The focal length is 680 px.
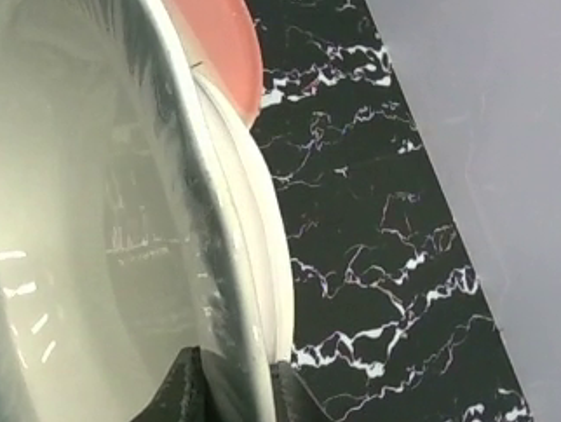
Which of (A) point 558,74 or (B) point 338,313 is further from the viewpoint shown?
(A) point 558,74

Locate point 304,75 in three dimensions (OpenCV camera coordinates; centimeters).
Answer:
(1.8, -10.8, 56.7)

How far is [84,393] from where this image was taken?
0.729 ft

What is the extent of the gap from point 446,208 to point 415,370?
0.17 metres

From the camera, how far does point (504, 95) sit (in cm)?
60.0

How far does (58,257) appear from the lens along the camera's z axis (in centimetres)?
22.5

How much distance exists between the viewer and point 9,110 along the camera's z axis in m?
0.21

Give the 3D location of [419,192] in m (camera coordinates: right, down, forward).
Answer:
(0.124, -0.015, 0.625)

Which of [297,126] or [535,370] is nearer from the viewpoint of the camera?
[297,126]

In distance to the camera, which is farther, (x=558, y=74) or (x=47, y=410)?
(x=558, y=74)

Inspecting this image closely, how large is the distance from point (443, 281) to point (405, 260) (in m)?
0.05

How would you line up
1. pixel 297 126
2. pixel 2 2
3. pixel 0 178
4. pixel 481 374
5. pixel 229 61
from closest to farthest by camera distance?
pixel 2 2
pixel 0 178
pixel 229 61
pixel 297 126
pixel 481 374

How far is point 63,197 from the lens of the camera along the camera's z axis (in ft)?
0.72

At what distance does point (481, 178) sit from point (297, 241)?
8.60 inches

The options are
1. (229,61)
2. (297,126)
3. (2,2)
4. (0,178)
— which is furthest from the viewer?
(297,126)

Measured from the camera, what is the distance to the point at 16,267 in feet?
0.76

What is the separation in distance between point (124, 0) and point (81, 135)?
0.08 meters

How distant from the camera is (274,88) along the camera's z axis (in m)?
0.54

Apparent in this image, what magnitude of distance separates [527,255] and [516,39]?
184 mm

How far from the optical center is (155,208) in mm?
184

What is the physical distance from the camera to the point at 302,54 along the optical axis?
1.881ft

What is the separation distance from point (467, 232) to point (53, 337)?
1.600 ft

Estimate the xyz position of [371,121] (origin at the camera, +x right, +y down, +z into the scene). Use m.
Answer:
(0.079, -0.077, 0.611)
